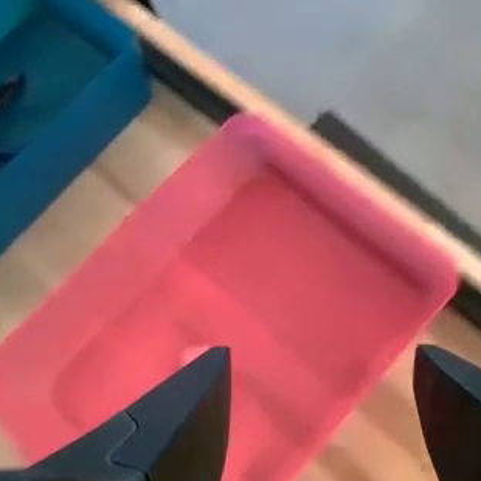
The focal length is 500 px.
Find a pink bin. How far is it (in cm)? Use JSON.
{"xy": [256, 262], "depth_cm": 37.9}
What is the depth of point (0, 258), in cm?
40.0
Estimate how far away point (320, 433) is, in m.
0.340
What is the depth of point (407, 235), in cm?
31.4
